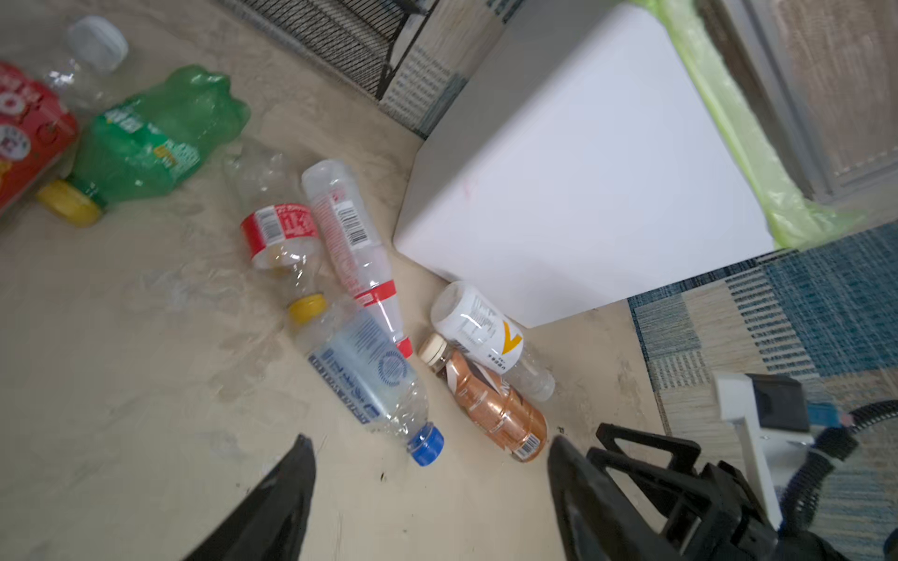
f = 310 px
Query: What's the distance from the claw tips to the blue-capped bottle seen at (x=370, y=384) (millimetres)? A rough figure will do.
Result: 175
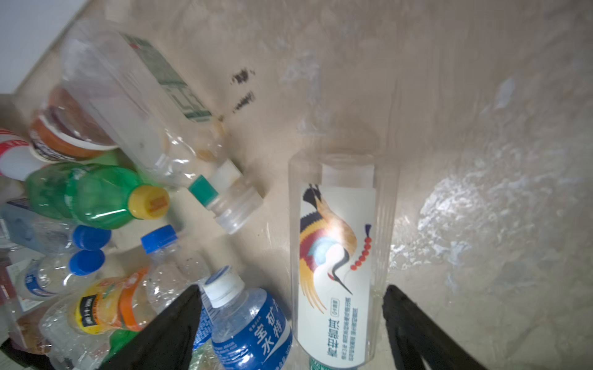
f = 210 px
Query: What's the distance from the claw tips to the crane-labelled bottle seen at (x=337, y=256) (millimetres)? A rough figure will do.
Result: 45
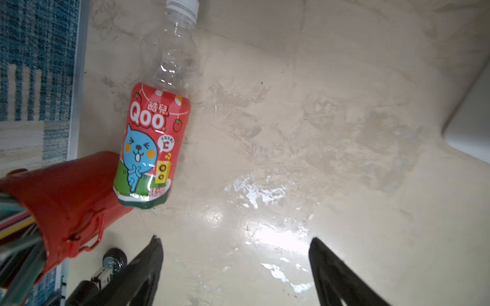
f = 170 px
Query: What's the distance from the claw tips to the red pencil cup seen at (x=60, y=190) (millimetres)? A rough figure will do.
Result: 170
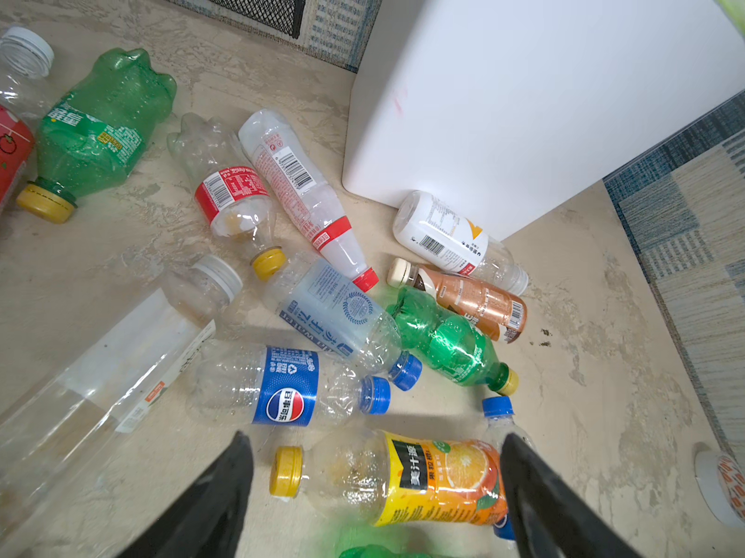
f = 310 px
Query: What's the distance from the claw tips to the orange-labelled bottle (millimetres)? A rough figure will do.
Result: 187
